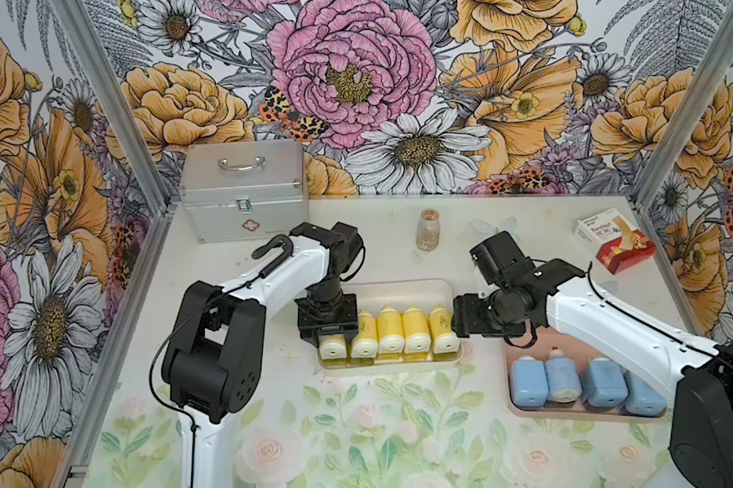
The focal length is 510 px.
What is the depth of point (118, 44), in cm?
97.1
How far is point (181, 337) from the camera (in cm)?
55.4
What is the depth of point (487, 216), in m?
1.216
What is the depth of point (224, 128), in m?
1.125
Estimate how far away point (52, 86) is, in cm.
87.2
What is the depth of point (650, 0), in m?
0.915
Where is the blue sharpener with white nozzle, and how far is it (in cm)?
(563, 381), 84.6 cm
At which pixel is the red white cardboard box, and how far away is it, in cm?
(620, 247), 109.3 cm
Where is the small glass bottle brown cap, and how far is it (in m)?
(428, 238), 1.118 m
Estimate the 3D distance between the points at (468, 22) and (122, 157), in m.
0.785
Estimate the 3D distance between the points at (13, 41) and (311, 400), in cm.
75.0
